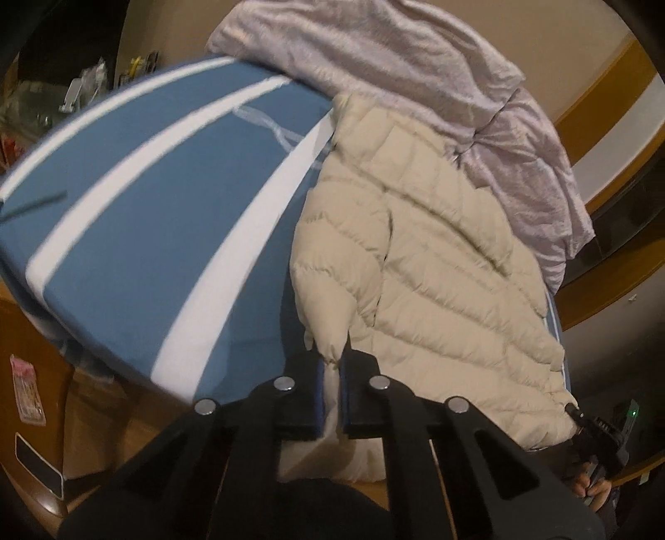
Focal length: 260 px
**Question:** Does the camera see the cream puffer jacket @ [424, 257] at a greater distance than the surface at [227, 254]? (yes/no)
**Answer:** yes

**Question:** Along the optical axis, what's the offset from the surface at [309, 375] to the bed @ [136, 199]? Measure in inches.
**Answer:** 2.7 inches

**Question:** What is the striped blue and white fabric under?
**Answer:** A puffy quilted garment

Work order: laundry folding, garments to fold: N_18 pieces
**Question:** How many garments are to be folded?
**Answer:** N_18 pieces

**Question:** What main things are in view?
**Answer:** Bed, striped sheet, cream puffer jacket, crumpled blanket, black gripper, a hand

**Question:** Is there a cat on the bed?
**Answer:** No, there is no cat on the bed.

